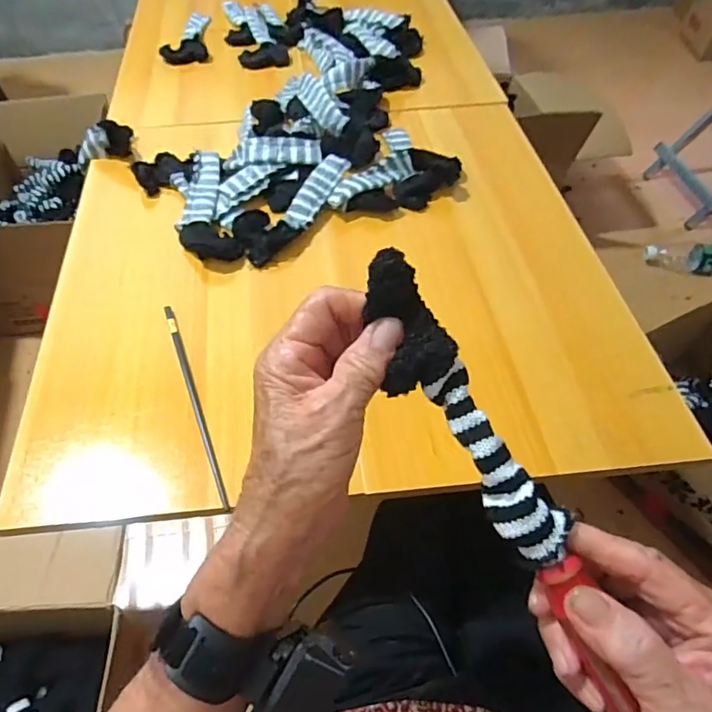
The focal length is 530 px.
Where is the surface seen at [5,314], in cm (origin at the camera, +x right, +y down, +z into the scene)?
(-77.7, -9.2, 114.0)

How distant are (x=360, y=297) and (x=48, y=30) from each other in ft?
8.27

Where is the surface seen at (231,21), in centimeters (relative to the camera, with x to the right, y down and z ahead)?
(-22.6, -59.5, 97.8)

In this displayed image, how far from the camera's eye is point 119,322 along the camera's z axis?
20.99 inches

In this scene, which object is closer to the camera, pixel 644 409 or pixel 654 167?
pixel 644 409

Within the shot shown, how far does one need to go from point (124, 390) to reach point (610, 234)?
1528mm

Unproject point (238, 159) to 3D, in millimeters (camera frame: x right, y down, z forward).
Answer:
(-149, -247, 679)

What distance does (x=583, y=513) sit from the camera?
955 millimetres

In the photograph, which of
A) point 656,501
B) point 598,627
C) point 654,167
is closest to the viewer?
point 598,627

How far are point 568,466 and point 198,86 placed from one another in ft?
2.56

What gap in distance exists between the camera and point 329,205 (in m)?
0.65

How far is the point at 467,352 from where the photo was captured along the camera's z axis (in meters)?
0.53

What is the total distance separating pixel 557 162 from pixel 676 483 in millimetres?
702

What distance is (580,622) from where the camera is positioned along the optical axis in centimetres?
23.0

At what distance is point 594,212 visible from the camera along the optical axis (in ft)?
5.45

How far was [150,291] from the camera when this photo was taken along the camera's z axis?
563 millimetres

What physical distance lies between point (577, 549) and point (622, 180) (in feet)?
5.31

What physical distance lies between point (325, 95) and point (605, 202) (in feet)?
3.86

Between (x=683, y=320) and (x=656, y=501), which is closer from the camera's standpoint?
(x=656, y=501)

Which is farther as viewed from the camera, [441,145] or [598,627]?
[441,145]

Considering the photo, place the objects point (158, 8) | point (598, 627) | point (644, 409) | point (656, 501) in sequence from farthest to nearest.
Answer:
point (158, 8) → point (656, 501) → point (644, 409) → point (598, 627)

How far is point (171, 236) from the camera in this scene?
62.7 centimetres

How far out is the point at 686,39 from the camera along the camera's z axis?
2.09 metres
